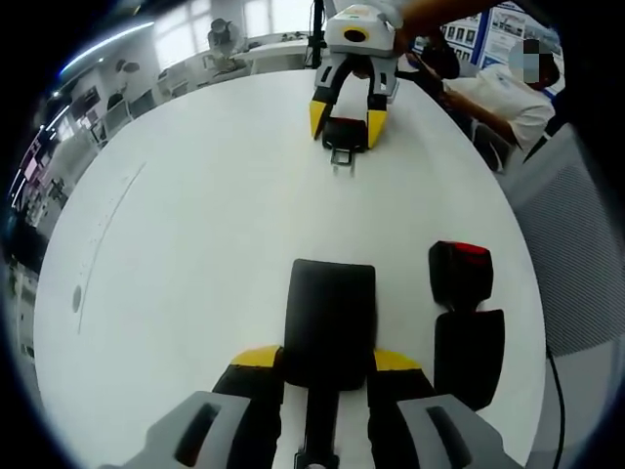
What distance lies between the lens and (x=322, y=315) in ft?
0.362

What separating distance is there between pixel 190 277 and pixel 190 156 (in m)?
0.191

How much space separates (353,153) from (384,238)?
0.359ft

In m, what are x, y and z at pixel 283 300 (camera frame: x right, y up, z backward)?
(-0.027, -0.035, -0.141)

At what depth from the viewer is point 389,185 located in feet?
0.632

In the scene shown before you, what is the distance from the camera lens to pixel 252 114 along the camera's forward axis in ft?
0.906

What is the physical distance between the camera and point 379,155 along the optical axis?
0.215m

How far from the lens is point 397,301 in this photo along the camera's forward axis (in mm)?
140

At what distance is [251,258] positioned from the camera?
0.156 m

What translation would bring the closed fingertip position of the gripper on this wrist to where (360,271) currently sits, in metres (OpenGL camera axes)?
(0.020, 0.046, -0.007)

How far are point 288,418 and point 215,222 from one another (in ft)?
0.566

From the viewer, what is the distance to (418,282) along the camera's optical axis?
14.6cm

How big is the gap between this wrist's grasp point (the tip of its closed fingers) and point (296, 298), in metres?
0.036

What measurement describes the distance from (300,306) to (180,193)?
0.198 meters

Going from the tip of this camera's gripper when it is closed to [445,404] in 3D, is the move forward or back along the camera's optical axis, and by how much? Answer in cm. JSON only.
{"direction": "back", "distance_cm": 6.9}

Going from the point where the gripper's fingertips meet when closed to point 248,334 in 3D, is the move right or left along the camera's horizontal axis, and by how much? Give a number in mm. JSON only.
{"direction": "left", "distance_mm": 54}

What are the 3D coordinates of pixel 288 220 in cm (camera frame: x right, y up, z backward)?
(-2.8, 2.5, -17.2)

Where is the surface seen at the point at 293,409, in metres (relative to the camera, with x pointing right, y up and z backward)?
(-0.018, -0.104, -0.105)

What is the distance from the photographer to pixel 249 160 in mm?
213

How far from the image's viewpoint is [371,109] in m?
0.190

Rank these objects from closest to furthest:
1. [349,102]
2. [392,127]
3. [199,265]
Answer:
[199,265]
[392,127]
[349,102]

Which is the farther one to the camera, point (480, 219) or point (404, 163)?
point (404, 163)

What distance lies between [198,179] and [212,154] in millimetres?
47

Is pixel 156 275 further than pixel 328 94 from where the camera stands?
No

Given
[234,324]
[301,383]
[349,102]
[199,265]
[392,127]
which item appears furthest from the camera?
[349,102]

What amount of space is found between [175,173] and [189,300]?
186 millimetres
